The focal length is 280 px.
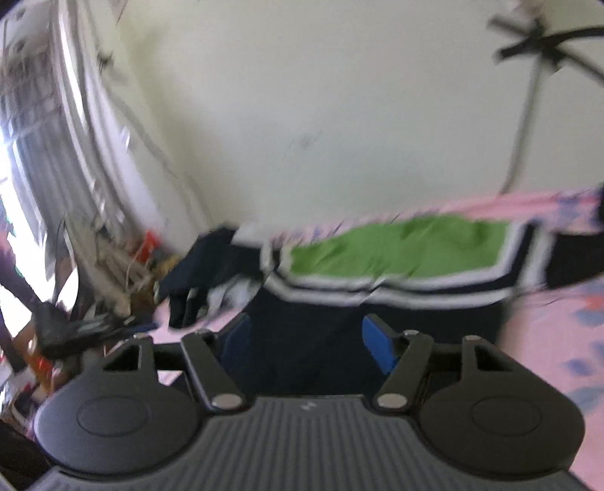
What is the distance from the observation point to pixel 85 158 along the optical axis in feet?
3.426

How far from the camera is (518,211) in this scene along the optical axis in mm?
361

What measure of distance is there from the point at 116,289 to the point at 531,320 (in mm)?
1234

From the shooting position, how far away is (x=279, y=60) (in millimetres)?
469

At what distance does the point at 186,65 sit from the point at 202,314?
2.208 ft

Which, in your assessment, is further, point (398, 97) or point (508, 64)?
point (398, 97)

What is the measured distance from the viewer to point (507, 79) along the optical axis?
0.272m

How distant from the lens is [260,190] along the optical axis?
766 mm

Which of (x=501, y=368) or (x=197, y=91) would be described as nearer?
(x=501, y=368)

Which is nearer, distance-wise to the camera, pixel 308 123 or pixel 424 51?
pixel 424 51

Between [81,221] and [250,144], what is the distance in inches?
32.27

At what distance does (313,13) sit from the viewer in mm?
362

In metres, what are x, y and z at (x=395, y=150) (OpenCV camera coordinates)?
(0.154, -0.189, 0.470)

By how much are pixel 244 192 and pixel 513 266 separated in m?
0.722

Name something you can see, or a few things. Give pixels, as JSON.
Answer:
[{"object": "window", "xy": [12, 198]}]

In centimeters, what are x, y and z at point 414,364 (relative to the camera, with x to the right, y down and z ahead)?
(3.0, 3.1, 7.4)

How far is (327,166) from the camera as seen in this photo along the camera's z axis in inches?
22.98

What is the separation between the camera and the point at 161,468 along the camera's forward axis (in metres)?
0.034
